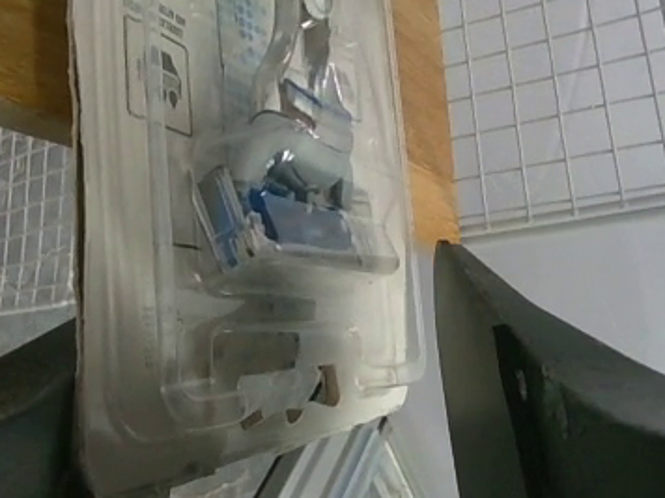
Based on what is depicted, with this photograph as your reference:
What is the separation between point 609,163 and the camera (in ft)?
0.669

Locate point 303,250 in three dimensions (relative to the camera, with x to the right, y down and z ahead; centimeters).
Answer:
(-0.4, 0.0, 11.2)

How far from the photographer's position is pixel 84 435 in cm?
7.8

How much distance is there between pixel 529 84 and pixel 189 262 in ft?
0.505

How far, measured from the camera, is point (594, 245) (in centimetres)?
50.6

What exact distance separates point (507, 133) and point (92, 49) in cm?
15.7

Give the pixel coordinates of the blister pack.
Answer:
(256,96)

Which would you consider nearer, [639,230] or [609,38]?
[609,38]

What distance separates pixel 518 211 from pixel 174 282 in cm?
14.3

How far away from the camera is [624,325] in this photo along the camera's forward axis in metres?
0.536

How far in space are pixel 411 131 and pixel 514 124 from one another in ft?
0.123

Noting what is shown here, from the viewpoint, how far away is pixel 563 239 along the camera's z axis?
513 mm

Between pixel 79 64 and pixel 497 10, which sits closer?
pixel 79 64

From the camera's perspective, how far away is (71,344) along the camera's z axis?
0.314ft

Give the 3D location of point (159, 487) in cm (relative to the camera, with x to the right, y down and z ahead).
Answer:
(-2.0, 2.8, 8.8)

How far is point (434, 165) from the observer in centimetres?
21.1

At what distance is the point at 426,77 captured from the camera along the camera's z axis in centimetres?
21.7

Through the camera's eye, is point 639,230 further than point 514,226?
Yes
